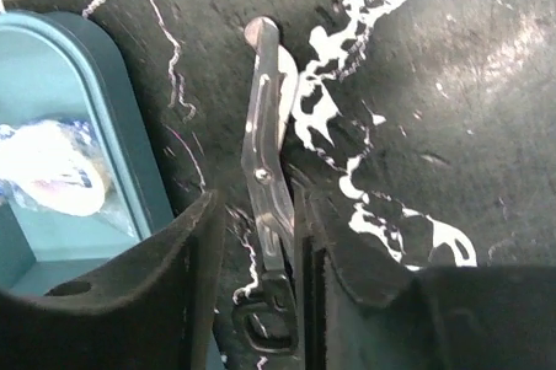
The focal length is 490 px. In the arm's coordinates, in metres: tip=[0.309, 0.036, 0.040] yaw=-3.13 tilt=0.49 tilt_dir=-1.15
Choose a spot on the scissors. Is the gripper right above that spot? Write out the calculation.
Scissors: at (274, 84)
Spot straight below the gripper: (275, 161)
Gap right in the picture: about -0.001 m
Gap up in the picture: about 0.028 m
Picture right, in the arm's axes = (cos(yaw), sin(yaw)) = (cos(-3.13), sin(-3.13)) = (-1.000, -0.012)
Picture up, in the arm's axes = (-sin(yaw), cos(yaw)) = (0.012, -1.000)
Move = gap right * picture right + gap up * picture up = -0.001 * (-1.000, -0.012) + 0.028 * (0.012, -1.000) = (0.001, -0.028) m
Goal = tip + move = (0.309, 0.036) + (0.001, -0.028) = (0.310, 0.008) m
Distance to move = sqrt(0.001^2 + (-0.028)^2) = 0.028 m
Lined up (within 0.02 m)? 0.028 >= 0.02, so no
